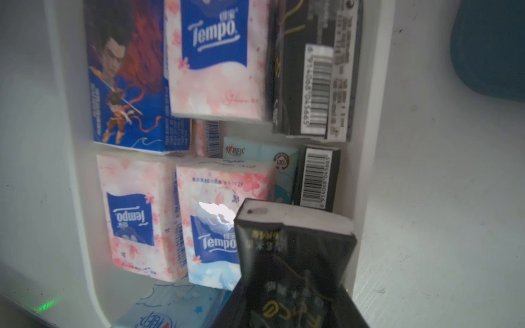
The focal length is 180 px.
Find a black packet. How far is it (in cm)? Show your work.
Location: (318, 41)
Edge pixels: (275, 66), (357, 71)
Apparent size = sqrt((357 - 275)^2 + (71 - 66)^2) = 82 px
True size: about 3.7 cm
Distance = focal length * true size / apparent size = 180 * 3.7 / 82 = 8.1 cm
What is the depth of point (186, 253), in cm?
11.8
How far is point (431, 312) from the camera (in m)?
0.154
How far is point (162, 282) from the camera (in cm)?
13.6
